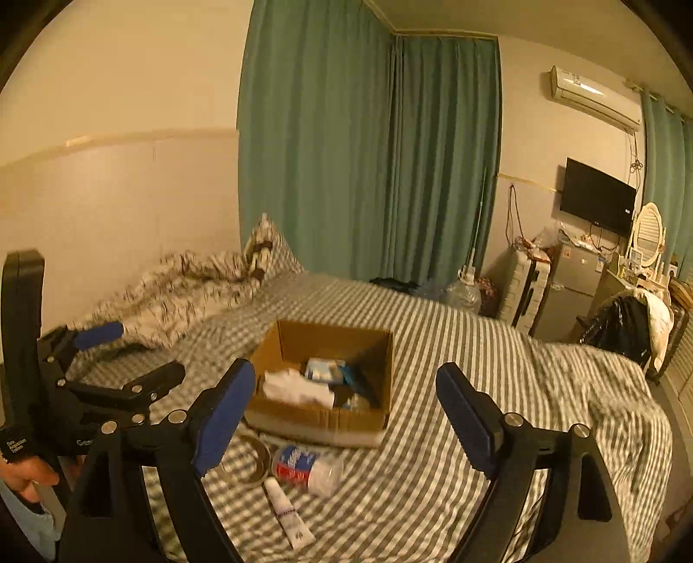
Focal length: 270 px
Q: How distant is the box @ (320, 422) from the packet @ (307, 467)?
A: I'd say 0.068m.
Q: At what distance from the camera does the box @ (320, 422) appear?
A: I'd estimate 0.331m.
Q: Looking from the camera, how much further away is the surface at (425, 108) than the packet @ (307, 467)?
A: 1.534m behind.
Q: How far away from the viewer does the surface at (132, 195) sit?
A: It's about 0.512m away.
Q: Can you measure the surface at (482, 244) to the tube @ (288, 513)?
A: Straight line: 2.244m.
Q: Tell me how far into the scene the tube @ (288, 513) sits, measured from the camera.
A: 0.256m, roughly.
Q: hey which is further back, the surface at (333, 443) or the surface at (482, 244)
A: The surface at (482, 244), by depth.
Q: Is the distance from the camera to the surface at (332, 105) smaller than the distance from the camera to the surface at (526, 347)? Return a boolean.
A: False
